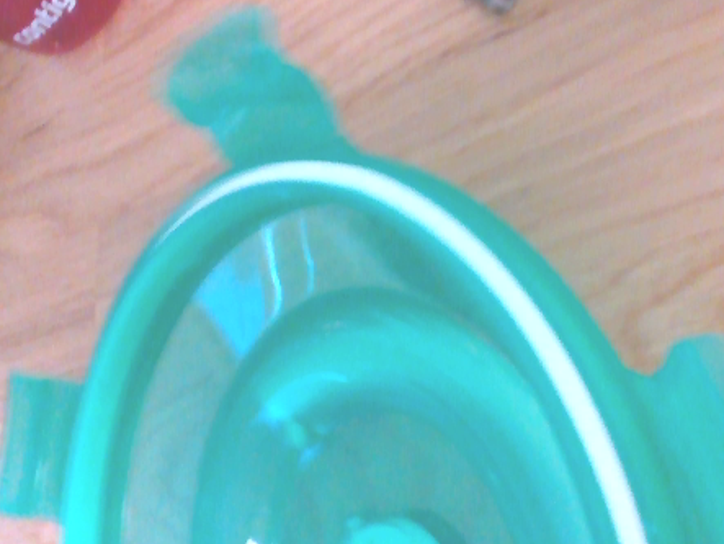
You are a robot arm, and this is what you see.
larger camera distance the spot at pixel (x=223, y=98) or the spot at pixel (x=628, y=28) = the spot at pixel (x=223, y=98)
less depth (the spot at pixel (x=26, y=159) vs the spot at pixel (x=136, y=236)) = the spot at pixel (x=136, y=236)
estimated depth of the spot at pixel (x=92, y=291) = 0.281 m
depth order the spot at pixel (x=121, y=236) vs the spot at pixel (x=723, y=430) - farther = the spot at pixel (x=121, y=236)
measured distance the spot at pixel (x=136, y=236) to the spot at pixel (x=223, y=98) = 0.046 m
